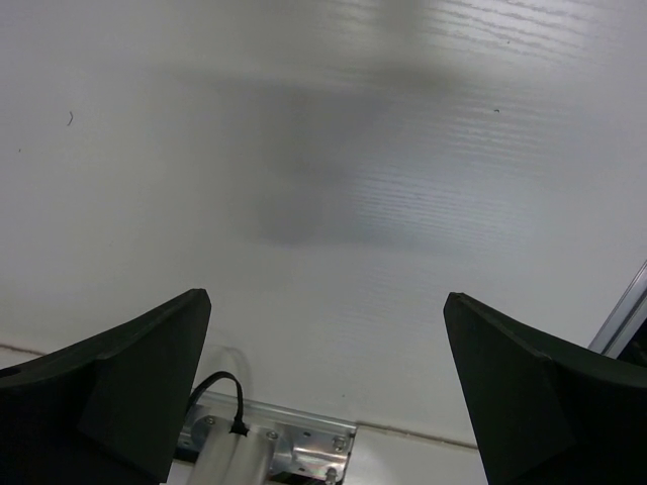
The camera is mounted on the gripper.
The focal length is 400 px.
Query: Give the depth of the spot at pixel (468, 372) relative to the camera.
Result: 12.6 cm.
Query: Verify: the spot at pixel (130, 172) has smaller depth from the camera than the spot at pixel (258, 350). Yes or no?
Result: Yes.
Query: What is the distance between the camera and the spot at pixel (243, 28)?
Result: 20.4 cm.
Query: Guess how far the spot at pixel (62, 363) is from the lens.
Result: 8.1 cm.
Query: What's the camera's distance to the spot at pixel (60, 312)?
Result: 34.0 cm.
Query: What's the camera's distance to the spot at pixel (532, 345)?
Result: 9.2 cm.
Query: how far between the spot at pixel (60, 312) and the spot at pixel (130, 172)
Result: 16.9 cm.
